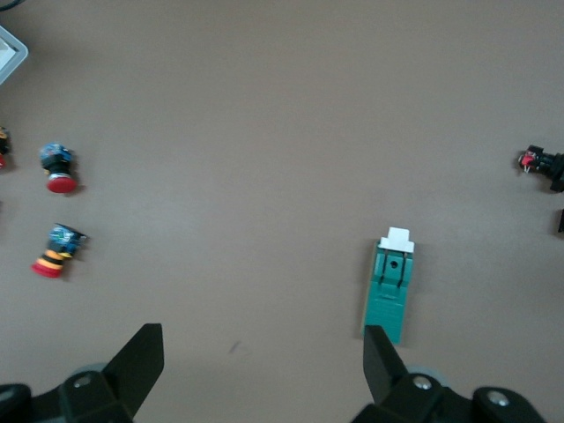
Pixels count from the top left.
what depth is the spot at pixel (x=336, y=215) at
Depth: 47.0 cm.
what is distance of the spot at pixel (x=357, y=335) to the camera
The depth is 43.1 cm.
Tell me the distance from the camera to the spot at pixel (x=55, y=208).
54.0 cm, roughly.
